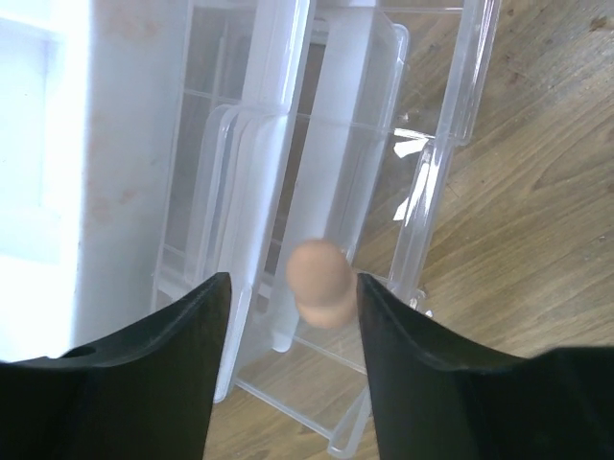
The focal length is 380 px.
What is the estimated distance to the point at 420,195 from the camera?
27.2cm

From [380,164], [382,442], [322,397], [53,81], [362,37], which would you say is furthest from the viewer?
[322,397]

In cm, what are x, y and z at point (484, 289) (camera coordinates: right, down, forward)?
(12.2, 3.9, 26.0)

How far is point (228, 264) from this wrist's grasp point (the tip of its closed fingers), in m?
0.039

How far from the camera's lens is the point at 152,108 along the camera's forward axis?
0.104 m

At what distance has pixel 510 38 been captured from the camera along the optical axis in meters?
0.233

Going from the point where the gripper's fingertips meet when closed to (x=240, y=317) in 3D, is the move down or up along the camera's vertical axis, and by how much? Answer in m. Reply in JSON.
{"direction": "down", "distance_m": 0.023}

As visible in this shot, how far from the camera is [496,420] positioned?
0.152 ft

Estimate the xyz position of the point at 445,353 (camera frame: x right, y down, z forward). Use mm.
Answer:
(26, 23, 72)

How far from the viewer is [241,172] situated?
0.158 metres

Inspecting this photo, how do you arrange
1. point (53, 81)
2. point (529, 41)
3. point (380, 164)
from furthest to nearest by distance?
point (380, 164) > point (529, 41) > point (53, 81)

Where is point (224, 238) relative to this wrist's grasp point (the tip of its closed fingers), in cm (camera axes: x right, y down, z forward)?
(-3.1, -1.7, 1.5)

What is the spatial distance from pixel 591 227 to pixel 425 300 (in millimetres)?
114

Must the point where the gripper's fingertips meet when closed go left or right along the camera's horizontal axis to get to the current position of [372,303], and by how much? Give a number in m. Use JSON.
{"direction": "right", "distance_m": 0.026}

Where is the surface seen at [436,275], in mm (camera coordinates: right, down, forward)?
(93, 30, 275)

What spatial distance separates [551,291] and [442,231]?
78 mm

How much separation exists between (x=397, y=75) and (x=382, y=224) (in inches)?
4.31

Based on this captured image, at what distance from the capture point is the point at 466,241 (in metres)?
0.261

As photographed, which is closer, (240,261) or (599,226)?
(240,261)

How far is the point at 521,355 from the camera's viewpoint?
25.4 cm

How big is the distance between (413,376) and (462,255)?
0.213 meters

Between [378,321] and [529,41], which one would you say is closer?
[378,321]

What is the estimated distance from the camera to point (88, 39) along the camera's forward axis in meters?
0.086

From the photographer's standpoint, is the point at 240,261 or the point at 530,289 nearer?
the point at 240,261

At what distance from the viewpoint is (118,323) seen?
120mm

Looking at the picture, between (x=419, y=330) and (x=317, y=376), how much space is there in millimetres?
272

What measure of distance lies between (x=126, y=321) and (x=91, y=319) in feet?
0.041
